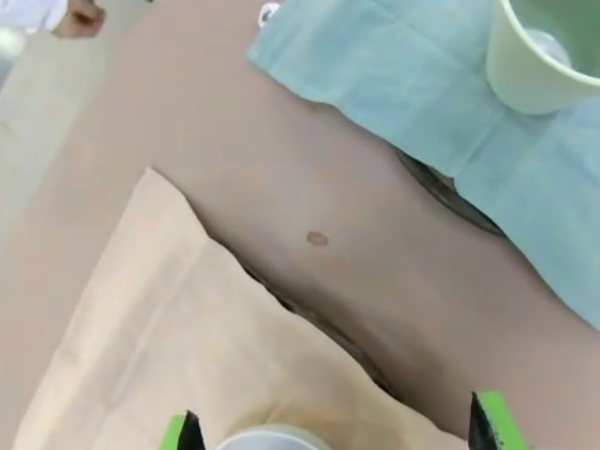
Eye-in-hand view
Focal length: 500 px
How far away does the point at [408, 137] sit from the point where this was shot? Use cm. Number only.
33.2
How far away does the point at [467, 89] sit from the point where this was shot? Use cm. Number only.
33.4
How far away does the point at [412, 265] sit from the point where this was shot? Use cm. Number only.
35.7
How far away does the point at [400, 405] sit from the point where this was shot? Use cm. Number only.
33.8
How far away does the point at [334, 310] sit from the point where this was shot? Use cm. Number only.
37.4
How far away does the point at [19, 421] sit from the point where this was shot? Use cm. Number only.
47.0
